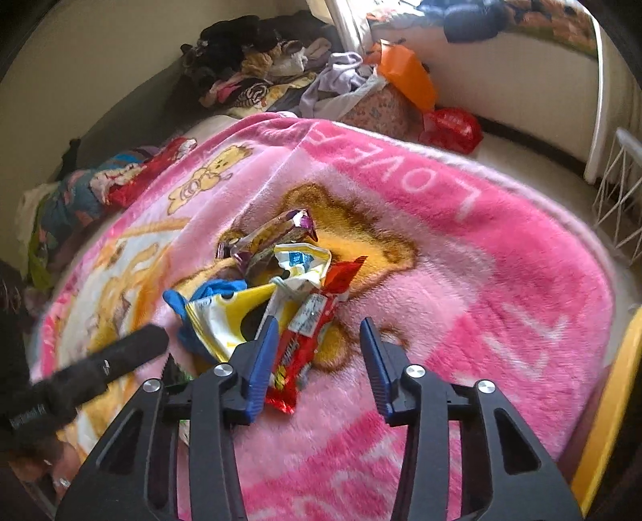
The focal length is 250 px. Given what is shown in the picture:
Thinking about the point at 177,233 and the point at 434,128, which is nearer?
the point at 177,233

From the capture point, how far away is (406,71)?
2.963 ft

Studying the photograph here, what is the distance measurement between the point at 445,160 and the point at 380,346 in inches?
8.80

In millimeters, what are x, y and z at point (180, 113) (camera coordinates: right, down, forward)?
(-1095, -1178, 1439)

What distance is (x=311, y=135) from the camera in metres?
0.294

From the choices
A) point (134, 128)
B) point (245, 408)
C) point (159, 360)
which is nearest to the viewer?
point (245, 408)

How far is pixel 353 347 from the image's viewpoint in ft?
0.483

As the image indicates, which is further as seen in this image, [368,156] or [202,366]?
[368,156]

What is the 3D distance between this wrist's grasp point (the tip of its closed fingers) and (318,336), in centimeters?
2.3

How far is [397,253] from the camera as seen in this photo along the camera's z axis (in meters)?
0.186

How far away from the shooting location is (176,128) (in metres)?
1.481

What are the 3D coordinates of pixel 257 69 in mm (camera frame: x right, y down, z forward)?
(-378, -1170, 1107)

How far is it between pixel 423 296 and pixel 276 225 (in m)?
0.126

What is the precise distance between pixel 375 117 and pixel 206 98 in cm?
117.4

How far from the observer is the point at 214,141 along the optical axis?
57.4cm

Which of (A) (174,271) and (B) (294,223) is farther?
(A) (174,271)

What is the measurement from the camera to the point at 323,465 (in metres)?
0.103

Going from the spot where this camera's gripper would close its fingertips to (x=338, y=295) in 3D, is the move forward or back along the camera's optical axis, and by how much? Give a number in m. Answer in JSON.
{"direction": "forward", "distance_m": 0.032}

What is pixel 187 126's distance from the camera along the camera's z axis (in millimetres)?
1515

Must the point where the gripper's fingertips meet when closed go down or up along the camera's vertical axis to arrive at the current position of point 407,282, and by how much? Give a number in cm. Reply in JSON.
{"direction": "up", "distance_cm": 2.3}

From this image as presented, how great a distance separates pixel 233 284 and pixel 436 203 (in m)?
0.177

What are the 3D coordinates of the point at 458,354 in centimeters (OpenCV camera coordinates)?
(8.0, 5.3, 12.0)

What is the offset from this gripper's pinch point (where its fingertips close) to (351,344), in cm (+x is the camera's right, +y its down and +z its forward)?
(1.9, 1.5, 1.9)

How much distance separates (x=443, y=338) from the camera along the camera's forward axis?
0.425 ft

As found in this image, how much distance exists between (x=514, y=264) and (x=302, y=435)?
0.584ft

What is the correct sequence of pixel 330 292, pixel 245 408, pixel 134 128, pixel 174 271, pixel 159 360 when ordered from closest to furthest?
pixel 245 408
pixel 330 292
pixel 159 360
pixel 174 271
pixel 134 128

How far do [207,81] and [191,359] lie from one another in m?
1.622
